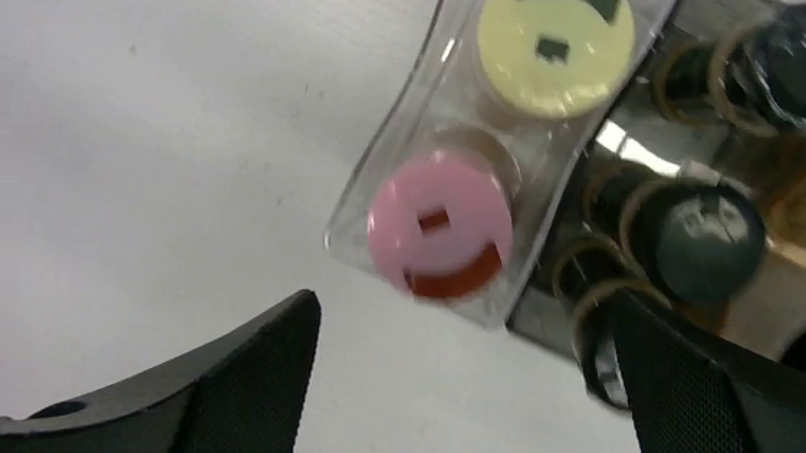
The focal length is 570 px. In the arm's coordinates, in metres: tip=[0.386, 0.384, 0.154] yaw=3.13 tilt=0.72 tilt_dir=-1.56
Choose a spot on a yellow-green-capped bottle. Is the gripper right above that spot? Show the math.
Yellow-green-capped bottle: at (556, 36)
Spot straight below the gripper: (468, 261)
Offset right in the image ~ 0.026 m
Offset up in the image ~ 0.068 m
Image right, in the arm's axes = (cos(yaw), sin(yaw)) = (cos(3.13), sin(3.13)) = (-1.000, 0.012)
Image up, in the arm's axes = (-sin(yaw), cos(yaw)) = (-0.012, -1.000)
Move = offset right * image right + offset up * image up = 0.026 * (-1.000, 0.012) + 0.068 * (-0.012, -1.000) = (-0.027, -0.068) m
Goal = tip + move = (0.386, 0.384) + (-0.027, -0.068) = (0.359, 0.316) m
Distance to move = sqrt((-0.027)**2 + (-0.068)**2) = 0.073 m
Lined up (within 0.02 m)? 0.073 >= 0.02, so no
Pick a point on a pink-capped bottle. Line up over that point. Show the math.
Pink-capped bottle: at (441, 226)
Spot straight below the gripper: (468, 261)
Offset right in the image ~ -0.008 m
Offset up in the image ~ 0.012 m
Image right, in the arm's axes = (cos(yaw), sin(yaw)) = (cos(3.13), sin(3.13)) = (-1.000, 0.012)
Image up, in the arm's axes = (-sin(yaw), cos(yaw)) = (-0.012, -1.000)
Move = offset right * image right + offset up * image up = -0.008 * (-1.000, 0.012) + 0.012 * (-0.012, -1.000) = (0.008, -0.012) m
Goal = tip + move = (0.386, 0.384) + (0.008, -0.012) = (0.394, 0.372) m
Distance to move = sqrt(0.008**2 + (-0.012)**2) = 0.014 m
Already lined up (within 0.02 m)? 0.014 < 0.02, so yes
